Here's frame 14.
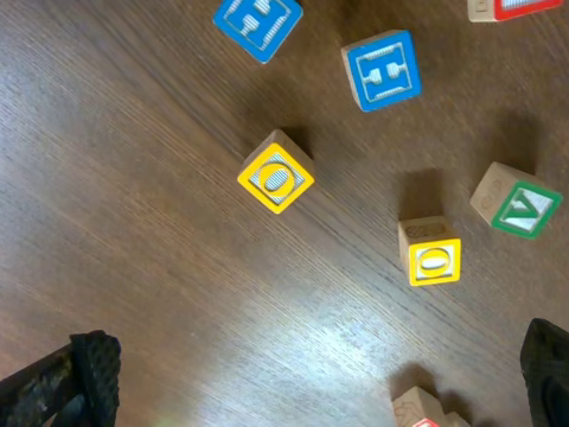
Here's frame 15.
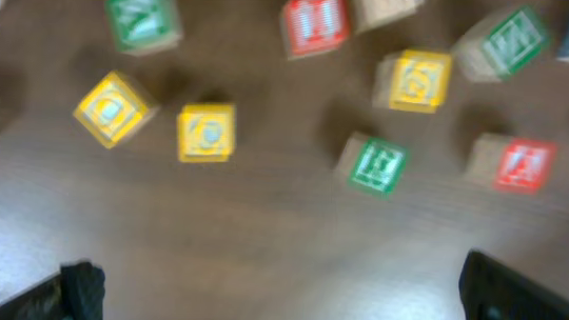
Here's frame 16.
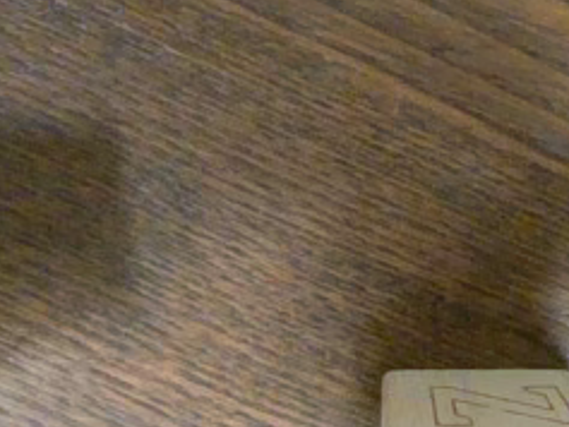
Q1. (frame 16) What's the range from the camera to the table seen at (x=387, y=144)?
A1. The table seen at (x=387, y=144) sits 4.8 in from the camera.

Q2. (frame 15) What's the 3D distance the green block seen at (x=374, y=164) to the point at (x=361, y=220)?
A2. A straight line from the green block seen at (x=374, y=164) to the point at (x=361, y=220) would be 2.3 in long.

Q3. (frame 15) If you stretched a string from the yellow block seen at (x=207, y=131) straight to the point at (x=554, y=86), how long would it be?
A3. The distance separating the yellow block seen at (x=207, y=131) and the point at (x=554, y=86) is roughly 9.9 in.

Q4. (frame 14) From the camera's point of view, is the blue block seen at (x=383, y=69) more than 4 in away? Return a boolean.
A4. True

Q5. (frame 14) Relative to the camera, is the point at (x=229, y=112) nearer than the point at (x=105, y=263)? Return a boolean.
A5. True

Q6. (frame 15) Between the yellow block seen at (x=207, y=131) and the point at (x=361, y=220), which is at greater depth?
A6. Given the yellow block seen at (x=207, y=131) and the point at (x=361, y=220), the farther one from the lens is the point at (x=361, y=220).

